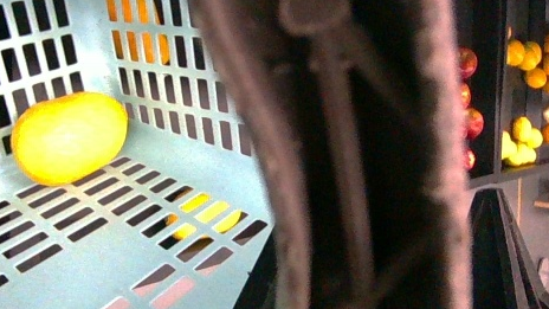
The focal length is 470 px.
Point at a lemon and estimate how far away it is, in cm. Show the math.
Location: (66, 136)
Edges: (13, 153), (126, 123)
Apparent size = sqrt((126 - 13)^2 + (153 - 123)^2) = 117 px
True size ≈ 7.2 cm
Depth = focal length * true size / apparent size = 470 * 7.2 / 117 = 28.9 cm
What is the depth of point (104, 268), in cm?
25.0
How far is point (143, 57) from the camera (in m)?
0.32
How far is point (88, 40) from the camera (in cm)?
32.9
